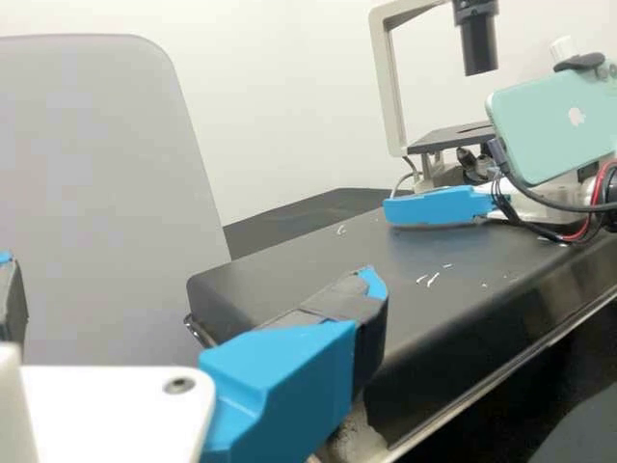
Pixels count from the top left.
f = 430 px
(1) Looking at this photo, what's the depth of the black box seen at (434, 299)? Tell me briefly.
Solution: 11.1 in from the camera.
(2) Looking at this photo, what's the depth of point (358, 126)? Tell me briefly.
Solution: 51.1 in from the camera.
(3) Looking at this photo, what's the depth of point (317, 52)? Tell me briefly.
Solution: 52.0 in from the camera.
